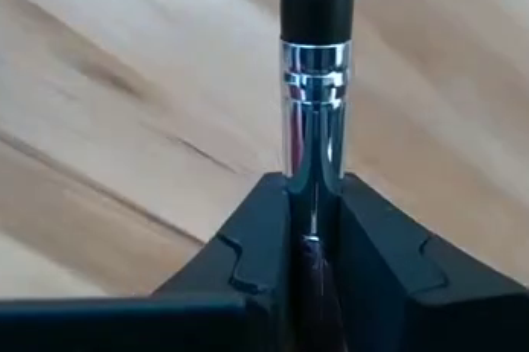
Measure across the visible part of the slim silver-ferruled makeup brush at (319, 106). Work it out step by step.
Real size ≈ 1.2 cm
Edges: (282, 106), (345, 106)
Apparent size = 345 − 282 = 63 px
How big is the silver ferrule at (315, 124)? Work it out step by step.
Real size ≈ 3.5 cm
Edges: (315, 46), (315, 235)
Apparent size = 235 − 46 = 189 px
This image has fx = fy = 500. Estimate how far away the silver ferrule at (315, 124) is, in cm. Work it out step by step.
Distance from the camera = focal length × real size / apparent size = 500 × 3.5 / 189 = 9.3 cm
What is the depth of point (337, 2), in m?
0.085
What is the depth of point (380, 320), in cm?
6.9
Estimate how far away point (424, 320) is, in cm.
5.5
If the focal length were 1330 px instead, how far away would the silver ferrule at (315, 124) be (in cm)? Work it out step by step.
Distance from the camera = focal length × real size / apparent size = 1330 × 3.5 / 189 = 24.6 cm
